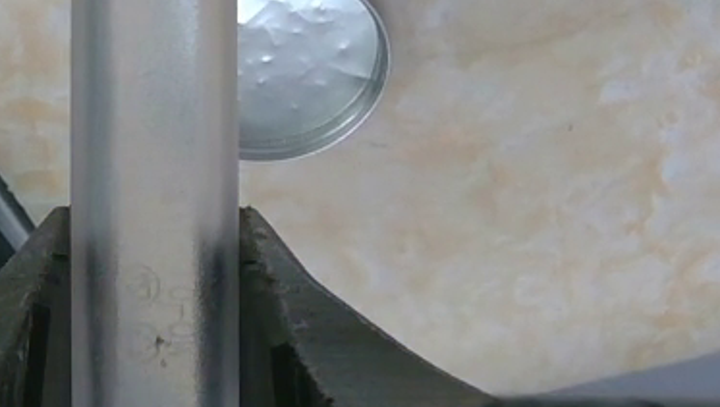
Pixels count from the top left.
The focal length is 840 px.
- What is the depth value of pixel column 45, row 124, in cm?
= 30.6
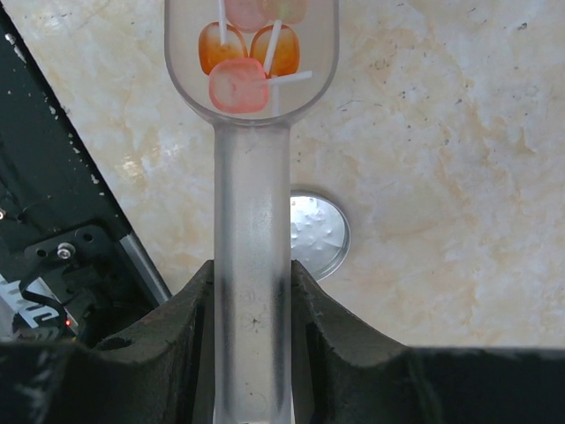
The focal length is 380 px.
- What is the depth value of pixel column 285, row 314, in cm?
= 12.3
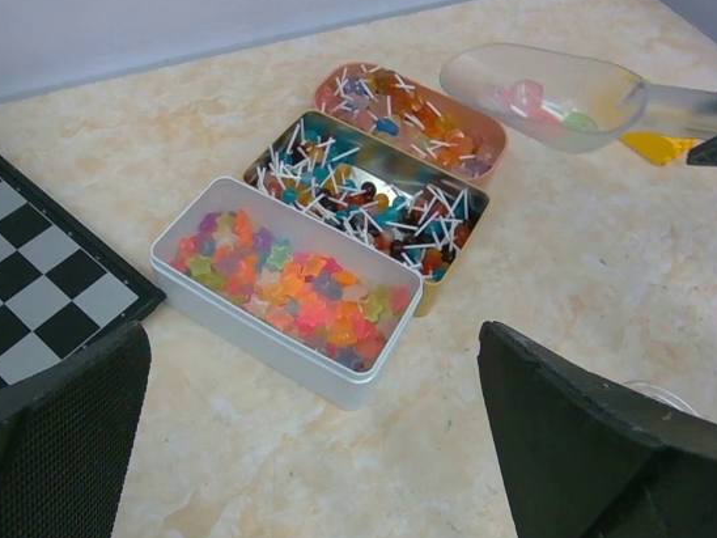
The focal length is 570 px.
- What is the depth value of pixel column 698, row 20, in cm?
= 82.6
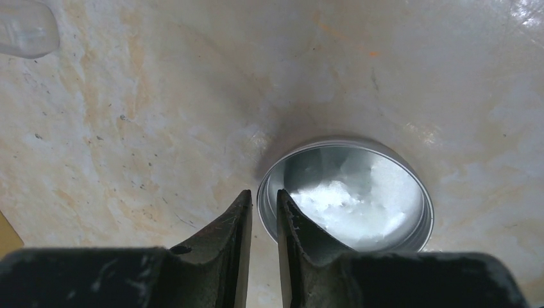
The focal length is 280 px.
- What is the depth value of pixel column 444, row 13, in cm?
= 9.4
